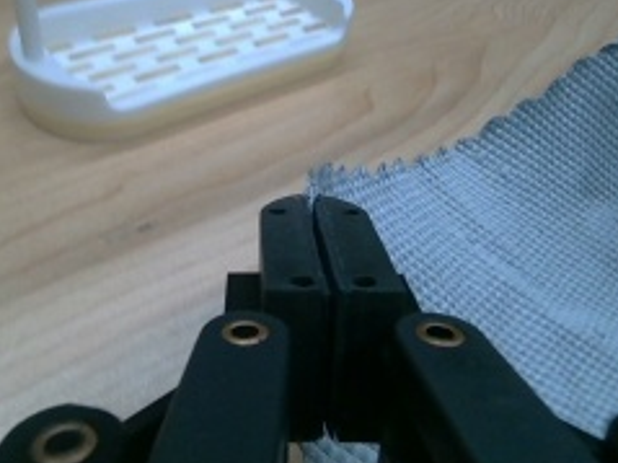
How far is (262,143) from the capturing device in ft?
0.76

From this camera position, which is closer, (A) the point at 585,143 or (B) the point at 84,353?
(B) the point at 84,353

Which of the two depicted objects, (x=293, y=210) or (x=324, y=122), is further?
(x=324, y=122)

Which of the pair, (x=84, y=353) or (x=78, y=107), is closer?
(x=84, y=353)

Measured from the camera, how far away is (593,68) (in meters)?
0.21

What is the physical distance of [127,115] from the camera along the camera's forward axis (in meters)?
0.21

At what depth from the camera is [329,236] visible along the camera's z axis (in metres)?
0.10

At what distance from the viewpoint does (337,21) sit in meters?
0.28

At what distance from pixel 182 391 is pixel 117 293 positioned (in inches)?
4.68

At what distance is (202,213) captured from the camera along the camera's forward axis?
0.20m

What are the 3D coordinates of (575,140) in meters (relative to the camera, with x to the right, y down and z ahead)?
(0.096, -0.033, 0.213)

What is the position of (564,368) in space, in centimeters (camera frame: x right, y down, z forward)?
(7.4, 4.0, 17.3)

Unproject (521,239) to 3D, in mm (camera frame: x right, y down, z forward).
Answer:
(72, 2, 200)

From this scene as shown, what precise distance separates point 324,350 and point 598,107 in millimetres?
176

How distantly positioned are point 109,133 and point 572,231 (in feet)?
0.57

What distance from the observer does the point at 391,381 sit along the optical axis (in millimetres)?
74

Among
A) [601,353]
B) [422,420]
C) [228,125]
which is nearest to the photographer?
[422,420]

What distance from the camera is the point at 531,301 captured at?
18.6cm

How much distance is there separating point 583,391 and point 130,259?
141 millimetres

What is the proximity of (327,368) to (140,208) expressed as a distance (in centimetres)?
13.0

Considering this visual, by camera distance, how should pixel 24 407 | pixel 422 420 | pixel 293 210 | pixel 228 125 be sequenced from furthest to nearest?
pixel 228 125
pixel 24 407
pixel 293 210
pixel 422 420

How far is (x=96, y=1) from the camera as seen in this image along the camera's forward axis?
0.767ft

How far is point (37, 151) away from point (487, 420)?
7.62 inches
